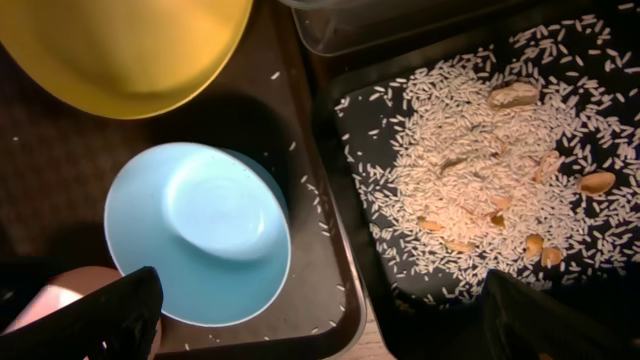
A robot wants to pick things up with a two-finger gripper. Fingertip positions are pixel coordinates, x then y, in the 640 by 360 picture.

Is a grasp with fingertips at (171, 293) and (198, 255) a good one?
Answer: Yes

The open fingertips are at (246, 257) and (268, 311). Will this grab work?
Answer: Yes

